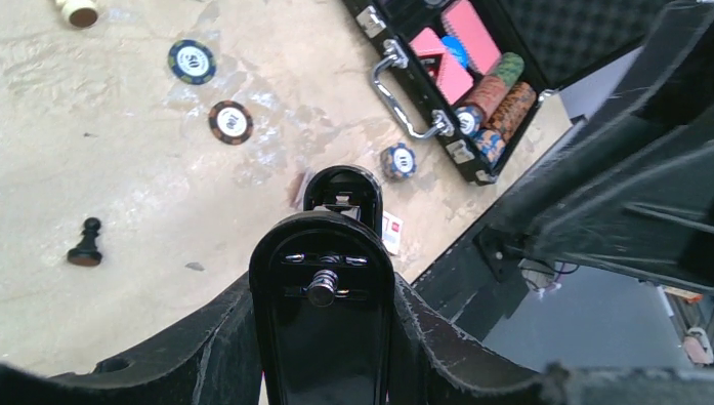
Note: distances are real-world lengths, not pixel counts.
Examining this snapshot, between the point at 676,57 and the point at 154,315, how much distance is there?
344 millimetres

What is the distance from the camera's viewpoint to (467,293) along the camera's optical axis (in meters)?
0.52

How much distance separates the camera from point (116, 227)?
31.8 cm

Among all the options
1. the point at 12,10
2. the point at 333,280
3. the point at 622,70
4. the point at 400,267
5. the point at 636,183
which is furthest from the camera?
the point at 622,70

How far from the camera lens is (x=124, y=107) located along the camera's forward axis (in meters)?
0.34

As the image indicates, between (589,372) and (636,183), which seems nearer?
(589,372)

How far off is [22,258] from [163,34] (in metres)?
0.20

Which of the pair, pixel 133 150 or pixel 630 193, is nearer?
pixel 630 193

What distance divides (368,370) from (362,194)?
0.06 metres

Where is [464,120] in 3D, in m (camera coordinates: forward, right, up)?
(0.542, 0.132, 0.100)

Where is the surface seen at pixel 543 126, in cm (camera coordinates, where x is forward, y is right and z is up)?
(70.9, 29.9, 12.2)

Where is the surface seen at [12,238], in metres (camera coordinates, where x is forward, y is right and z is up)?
(0.280, -0.225, -0.023)

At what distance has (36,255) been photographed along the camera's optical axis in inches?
11.26

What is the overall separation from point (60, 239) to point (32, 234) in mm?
17

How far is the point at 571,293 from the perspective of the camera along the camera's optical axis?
2.138ft

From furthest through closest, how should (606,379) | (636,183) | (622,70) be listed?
(622,70), (636,183), (606,379)

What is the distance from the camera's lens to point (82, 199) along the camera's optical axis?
1.011ft

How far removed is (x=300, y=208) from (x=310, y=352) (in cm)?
29.2

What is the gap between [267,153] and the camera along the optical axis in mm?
404

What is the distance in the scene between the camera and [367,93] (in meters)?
0.49

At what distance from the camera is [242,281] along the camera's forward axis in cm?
12.5

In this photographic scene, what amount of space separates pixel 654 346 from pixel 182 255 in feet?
2.73

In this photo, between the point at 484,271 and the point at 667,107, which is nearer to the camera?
the point at 667,107
